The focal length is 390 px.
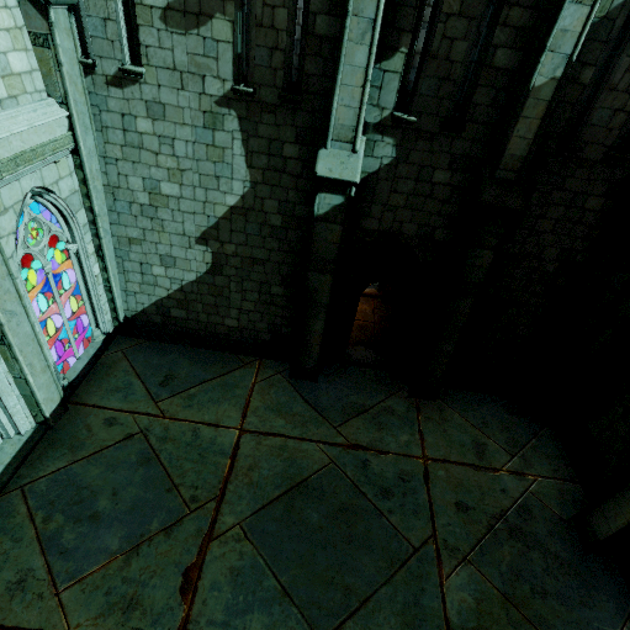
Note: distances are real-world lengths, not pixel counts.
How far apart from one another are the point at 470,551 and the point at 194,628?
509cm

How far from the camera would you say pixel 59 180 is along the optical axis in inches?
310

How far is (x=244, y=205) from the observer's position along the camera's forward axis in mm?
8851

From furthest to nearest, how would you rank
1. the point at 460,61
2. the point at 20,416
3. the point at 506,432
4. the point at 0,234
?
1. the point at 506,432
2. the point at 20,416
3. the point at 460,61
4. the point at 0,234

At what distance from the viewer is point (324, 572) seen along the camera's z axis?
22.2ft

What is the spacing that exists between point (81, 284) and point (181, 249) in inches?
96.7

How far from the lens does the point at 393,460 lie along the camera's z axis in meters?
8.77

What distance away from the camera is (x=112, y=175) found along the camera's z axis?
28.7 ft

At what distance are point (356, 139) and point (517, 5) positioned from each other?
318 centimetres

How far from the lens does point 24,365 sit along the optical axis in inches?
282

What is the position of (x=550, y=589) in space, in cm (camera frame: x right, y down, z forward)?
(434, 508, 701)

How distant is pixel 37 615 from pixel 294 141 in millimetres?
9158

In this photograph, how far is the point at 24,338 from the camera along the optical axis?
711 centimetres

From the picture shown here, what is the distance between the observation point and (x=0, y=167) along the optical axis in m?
6.27

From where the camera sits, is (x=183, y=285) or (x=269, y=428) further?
(x=183, y=285)

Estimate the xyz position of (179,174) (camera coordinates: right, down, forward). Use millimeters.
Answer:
(-2899, -2990, 8618)

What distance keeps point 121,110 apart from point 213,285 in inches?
160

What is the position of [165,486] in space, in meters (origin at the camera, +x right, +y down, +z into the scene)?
(-2.93, 3.38, 7.64)

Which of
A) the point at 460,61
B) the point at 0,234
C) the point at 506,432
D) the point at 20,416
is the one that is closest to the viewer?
the point at 0,234

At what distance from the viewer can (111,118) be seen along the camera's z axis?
8156 millimetres

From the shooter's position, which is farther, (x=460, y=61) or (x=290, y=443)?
(x=290, y=443)

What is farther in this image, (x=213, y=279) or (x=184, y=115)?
(x=213, y=279)

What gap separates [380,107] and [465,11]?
1887 mm
